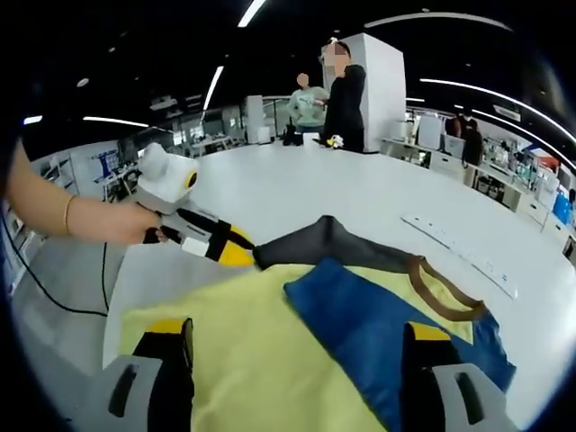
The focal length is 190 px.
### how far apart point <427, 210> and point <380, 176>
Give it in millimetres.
244 millimetres

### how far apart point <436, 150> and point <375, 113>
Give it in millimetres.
1130 millimetres

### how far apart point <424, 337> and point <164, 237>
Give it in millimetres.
292 millimetres

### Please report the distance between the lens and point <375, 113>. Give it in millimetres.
2218 millimetres

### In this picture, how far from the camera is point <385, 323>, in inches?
6.5 inches

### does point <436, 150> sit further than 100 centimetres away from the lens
yes

